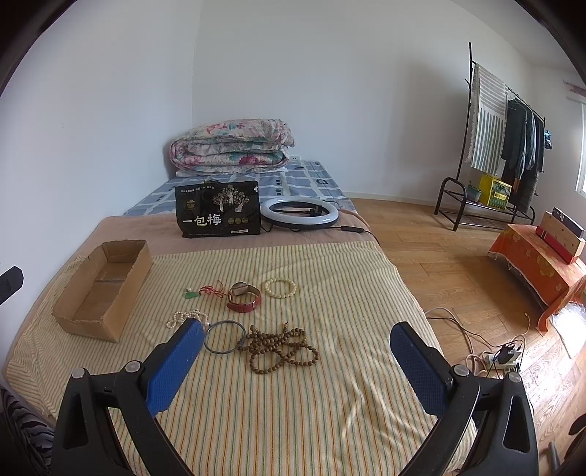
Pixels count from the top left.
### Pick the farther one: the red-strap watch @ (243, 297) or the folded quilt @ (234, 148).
The folded quilt is the more distant one.

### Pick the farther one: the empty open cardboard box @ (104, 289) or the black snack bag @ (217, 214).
The black snack bag is the more distant one.

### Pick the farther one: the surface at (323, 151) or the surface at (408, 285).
The surface at (323, 151) is the more distant one.

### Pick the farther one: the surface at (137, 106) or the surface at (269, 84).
The surface at (269, 84) is the more distant one.

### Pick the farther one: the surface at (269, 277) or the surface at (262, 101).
The surface at (262, 101) is the more distant one.

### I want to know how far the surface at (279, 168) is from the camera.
It's about 1.295m away.

